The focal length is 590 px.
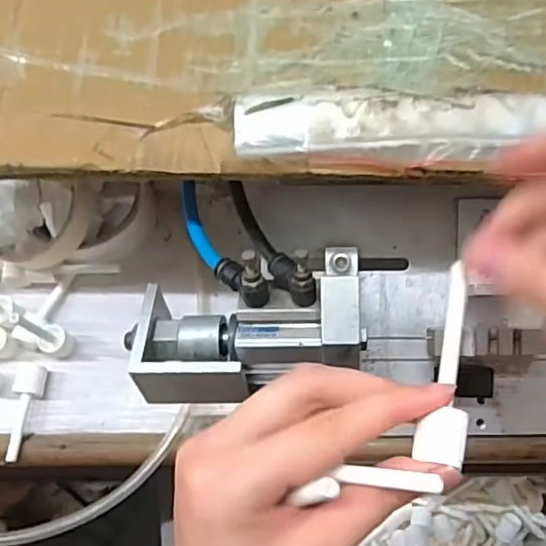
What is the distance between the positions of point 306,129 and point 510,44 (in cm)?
11.8

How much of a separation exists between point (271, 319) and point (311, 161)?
0.283 feet

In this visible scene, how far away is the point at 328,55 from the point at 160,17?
0.307ft

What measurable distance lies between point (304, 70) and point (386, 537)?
0.37 metres

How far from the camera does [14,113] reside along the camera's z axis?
0.34 m

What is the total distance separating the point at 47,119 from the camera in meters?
0.33

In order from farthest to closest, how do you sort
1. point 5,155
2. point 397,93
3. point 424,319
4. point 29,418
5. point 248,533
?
point 29,418 → point 424,319 → point 5,155 → point 397,93 → point 248,533

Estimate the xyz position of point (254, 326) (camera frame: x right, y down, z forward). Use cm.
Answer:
(-0.9, 3.0, 32.3)

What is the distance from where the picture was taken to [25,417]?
410mm

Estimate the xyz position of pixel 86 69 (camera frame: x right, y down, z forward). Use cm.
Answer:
(-9.4, -10.4, 34.1)

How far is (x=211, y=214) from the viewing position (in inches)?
18.31

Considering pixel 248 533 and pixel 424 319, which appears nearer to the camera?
pixel 248 533

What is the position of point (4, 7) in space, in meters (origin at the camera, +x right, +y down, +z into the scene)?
(-0.140, -0.139, 0.361)

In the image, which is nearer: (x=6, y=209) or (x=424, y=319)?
(x=424, y=319)

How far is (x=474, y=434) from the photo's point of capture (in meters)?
0.36

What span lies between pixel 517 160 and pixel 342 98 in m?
0.10

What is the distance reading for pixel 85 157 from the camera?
32.1cm

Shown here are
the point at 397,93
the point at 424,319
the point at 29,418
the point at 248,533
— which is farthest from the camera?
the point at 29,418

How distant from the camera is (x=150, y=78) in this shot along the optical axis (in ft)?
1.09

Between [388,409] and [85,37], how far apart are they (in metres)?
0.27

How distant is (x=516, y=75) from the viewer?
0.30m

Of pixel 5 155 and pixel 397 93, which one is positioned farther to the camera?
pixel 5 155

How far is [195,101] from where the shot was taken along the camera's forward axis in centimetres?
32.4
